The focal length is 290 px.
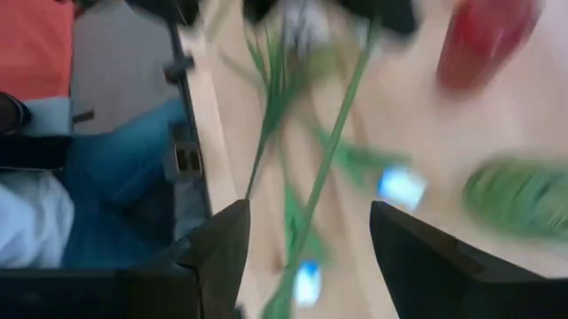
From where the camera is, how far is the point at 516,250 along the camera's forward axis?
267 mm

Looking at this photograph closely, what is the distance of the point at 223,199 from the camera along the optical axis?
0.401 meters

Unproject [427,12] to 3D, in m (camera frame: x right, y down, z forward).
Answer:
(0.154, -0.162, 0.310)

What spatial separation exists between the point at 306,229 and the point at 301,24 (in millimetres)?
253

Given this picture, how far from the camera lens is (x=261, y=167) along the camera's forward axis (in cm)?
37.9

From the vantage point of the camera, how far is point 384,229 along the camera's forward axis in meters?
0.092

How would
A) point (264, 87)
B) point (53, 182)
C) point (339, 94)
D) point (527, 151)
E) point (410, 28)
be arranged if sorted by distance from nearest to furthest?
point (410, 28), point (527, 151), point (339, 94), point (264, 87), point (53, 182)

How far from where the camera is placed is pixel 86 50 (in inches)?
73.37

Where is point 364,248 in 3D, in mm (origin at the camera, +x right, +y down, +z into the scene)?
(88, 99, 322)

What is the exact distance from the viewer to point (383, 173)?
31.1cm

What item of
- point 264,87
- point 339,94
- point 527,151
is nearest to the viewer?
point 527,151

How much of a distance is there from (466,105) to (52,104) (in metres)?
0.801

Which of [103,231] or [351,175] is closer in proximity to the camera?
[351,175]

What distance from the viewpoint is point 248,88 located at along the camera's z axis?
0.396m

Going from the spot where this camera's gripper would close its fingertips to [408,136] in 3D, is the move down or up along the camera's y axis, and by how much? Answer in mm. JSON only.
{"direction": "up", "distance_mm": 45}

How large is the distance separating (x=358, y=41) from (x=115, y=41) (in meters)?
1.910

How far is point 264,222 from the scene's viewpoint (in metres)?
0.373

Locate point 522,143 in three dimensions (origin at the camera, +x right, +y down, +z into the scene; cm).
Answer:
(22.5, -1.6, 27.0)

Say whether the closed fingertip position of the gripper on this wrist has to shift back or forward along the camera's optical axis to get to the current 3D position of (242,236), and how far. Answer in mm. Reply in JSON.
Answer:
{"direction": "back", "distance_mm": 19}

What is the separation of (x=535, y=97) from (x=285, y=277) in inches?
12.82

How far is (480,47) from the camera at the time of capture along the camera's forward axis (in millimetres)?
192

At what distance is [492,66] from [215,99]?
0.330 m

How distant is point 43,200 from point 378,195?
743 mm

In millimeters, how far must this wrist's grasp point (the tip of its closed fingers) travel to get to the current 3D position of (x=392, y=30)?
100

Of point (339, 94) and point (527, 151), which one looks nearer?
point (527, 151)

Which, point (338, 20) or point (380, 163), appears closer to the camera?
point (380, 163)

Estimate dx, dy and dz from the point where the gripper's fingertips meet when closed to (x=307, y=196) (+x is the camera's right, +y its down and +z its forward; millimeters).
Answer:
(16, 25, 242)
